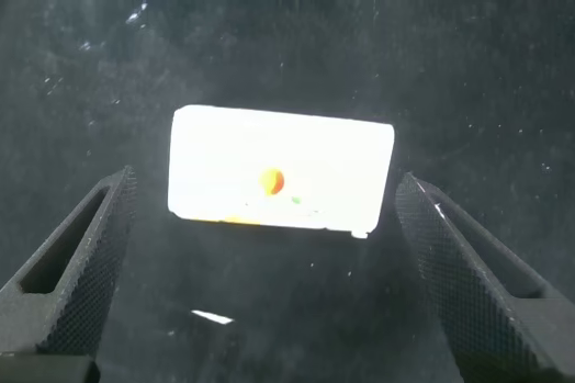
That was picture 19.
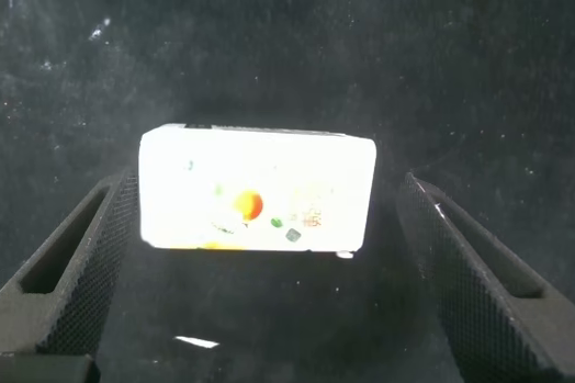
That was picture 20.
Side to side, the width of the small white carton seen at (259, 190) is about 4.2 cm.
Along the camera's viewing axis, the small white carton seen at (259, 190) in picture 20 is 11.9 cm out.
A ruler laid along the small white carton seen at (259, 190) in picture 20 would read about 7.9 cm.
